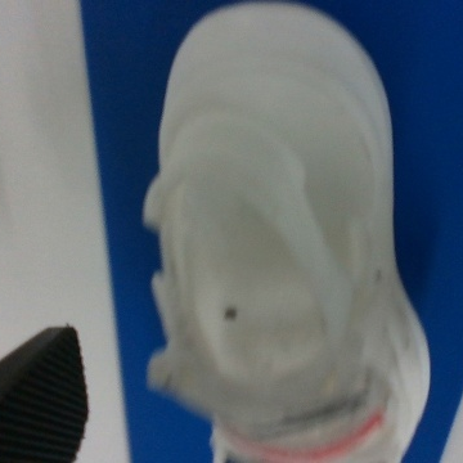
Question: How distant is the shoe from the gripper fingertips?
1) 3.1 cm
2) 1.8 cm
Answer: 1

